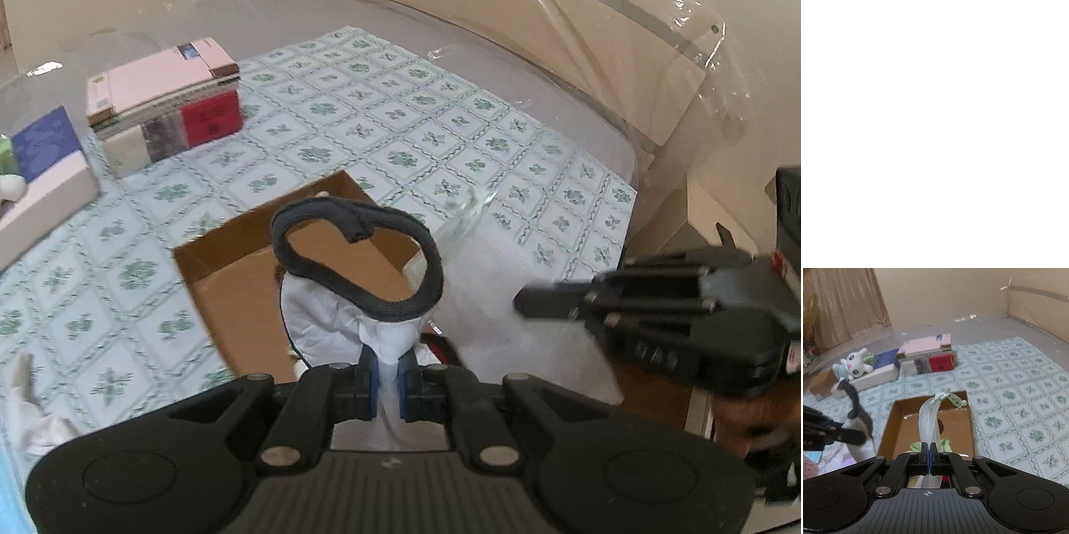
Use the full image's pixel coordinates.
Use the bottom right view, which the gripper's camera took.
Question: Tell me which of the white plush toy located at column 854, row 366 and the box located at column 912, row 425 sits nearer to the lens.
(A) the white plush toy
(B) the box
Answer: B

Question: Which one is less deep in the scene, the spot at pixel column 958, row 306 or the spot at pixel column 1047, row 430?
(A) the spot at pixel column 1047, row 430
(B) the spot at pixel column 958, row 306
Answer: A

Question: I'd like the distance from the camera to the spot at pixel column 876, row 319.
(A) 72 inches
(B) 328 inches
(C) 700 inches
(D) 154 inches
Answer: A

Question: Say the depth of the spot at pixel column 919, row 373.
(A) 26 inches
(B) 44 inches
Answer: A

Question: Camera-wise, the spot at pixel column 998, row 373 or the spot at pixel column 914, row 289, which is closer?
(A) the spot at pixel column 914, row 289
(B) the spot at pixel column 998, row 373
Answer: B

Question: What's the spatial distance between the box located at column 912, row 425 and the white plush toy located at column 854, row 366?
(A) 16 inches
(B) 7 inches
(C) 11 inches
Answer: A

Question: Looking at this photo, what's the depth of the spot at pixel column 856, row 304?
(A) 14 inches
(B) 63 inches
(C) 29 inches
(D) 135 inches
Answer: B

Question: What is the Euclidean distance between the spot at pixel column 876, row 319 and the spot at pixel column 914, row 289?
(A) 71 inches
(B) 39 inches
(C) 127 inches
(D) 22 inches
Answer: B

